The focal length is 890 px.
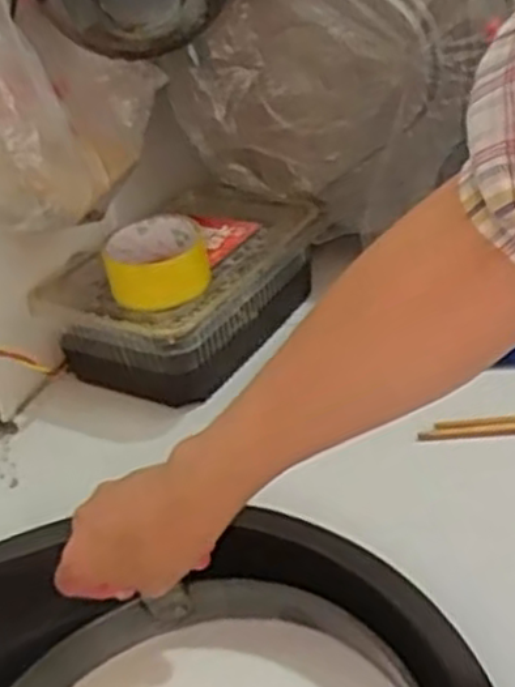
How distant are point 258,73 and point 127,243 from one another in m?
0.199

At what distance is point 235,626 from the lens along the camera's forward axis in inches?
23.34

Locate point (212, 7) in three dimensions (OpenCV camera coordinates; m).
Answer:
(-0.035, -0.263, 0.676)

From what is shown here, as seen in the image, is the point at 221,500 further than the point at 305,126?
No

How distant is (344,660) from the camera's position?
55.9 centimetres

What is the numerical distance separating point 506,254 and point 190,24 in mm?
406

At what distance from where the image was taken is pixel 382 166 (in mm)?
803

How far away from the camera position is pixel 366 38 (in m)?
0.746

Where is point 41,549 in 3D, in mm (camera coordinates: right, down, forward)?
(-144, 136, 621)

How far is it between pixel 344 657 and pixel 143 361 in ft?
0.946

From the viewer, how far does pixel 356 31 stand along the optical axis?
0.745 meters

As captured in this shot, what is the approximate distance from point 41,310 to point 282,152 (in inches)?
10.22

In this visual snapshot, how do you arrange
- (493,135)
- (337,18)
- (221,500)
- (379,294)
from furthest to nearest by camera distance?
(337,18) → (221,500) → (379,294) → (493,135)

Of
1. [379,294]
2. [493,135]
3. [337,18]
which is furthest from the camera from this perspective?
[337,18]

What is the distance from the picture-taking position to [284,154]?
2.686 feet

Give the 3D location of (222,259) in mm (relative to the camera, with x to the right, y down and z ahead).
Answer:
(-30, -77, 794)

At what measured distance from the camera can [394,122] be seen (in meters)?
0.780

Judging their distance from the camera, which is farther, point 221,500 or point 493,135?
point 221,500

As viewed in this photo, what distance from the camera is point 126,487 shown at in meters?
0.514

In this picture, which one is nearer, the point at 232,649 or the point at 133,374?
the point at 232,649

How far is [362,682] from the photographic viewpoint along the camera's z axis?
546 millimetres

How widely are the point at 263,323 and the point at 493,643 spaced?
0.368 meters

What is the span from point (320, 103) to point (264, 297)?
7.18 inches
